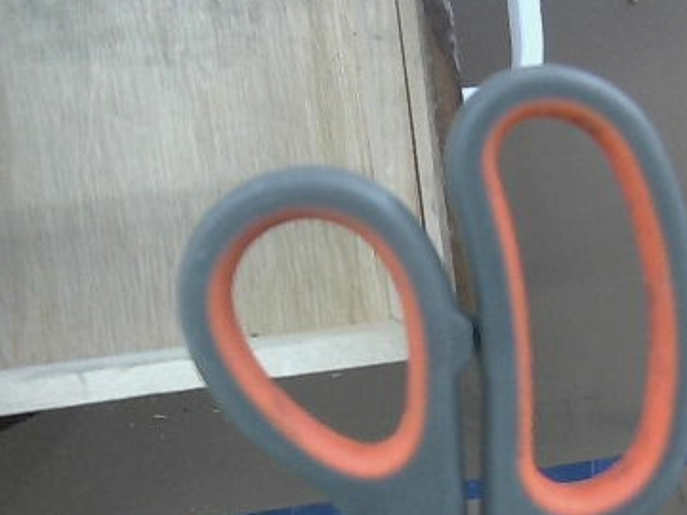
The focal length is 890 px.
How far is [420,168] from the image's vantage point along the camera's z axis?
275mm

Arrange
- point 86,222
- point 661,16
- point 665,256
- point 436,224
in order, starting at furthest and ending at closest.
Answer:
point 661,16, point 86,222, point 436,224, point 665,256

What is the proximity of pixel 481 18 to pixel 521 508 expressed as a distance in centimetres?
33.5

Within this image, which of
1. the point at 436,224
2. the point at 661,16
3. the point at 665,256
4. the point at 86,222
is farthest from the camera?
the point at 661,16

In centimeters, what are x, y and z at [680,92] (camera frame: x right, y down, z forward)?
(16.4, -8.1, 42.8)

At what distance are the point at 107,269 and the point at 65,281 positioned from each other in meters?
0.014

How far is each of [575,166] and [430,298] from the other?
0.312 meters

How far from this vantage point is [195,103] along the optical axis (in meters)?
0.312

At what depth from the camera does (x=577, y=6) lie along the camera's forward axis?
43.0cm

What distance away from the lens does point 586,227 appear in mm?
429

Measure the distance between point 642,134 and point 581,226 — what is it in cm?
30.2

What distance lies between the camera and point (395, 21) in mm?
269

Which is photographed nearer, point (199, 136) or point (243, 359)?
point (243, 359)

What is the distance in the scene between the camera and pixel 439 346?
13.8cm

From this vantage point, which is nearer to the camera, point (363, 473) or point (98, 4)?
point (363, 473)

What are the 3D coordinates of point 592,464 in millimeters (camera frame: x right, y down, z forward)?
(124, 103, 430)

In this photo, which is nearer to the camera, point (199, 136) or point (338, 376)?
point (199, 136)

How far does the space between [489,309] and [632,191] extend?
29 mm

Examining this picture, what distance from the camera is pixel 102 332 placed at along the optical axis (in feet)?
1.016

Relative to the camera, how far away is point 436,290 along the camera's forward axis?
0.454 ft

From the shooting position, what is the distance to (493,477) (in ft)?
0.450

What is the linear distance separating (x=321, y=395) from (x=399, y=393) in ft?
0.126

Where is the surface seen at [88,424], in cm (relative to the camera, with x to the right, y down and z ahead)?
(-12.3, 8.1, 43.4)
